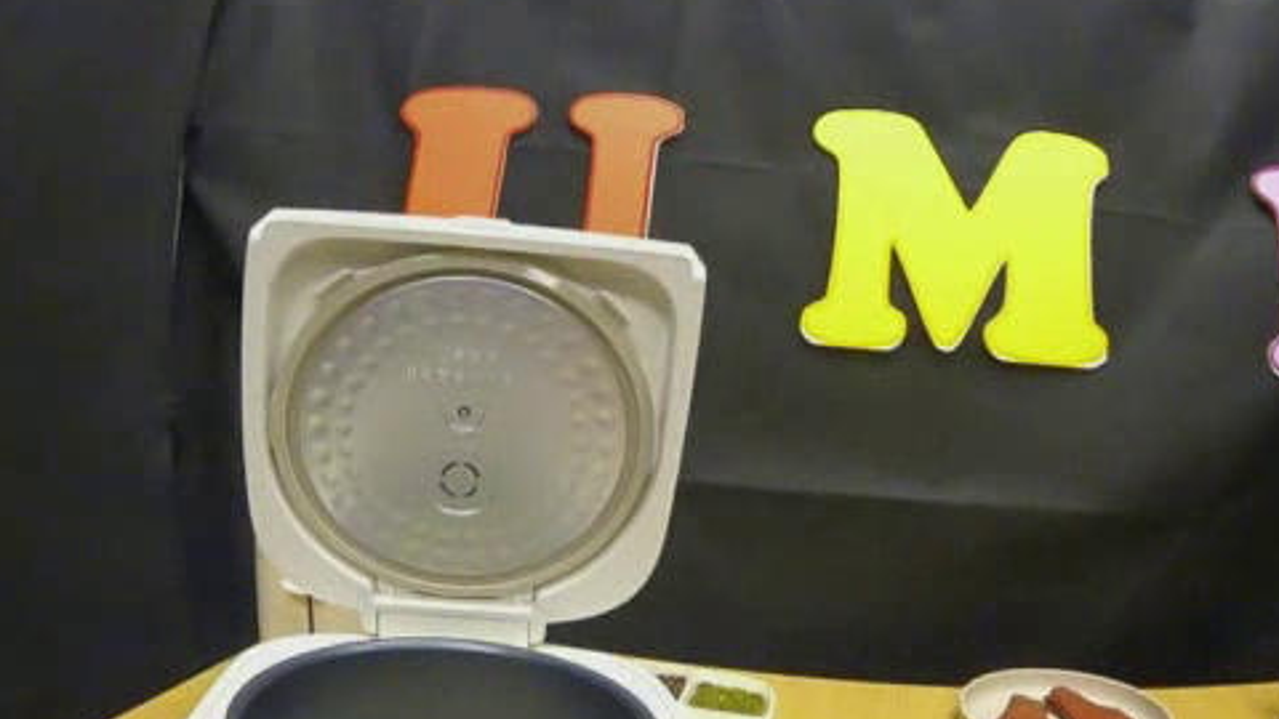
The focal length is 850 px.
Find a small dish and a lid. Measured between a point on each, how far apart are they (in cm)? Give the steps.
Small dish: at (1005, 683), depth ≈ 69.3 cm
Lid: at (472, 350), depth ≈ 40.3 cm
Gap across the image ≈ 53.2 cm
Depth gap = 69.3 − 40.3 = 29.0 cm
Straight-line distance = √(gap across the image² + depth gap²) = √(53.2² + 29.0²) = 60.6 cm
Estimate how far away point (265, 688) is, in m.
0.333
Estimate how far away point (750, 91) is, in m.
0.877
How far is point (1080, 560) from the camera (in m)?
0.822
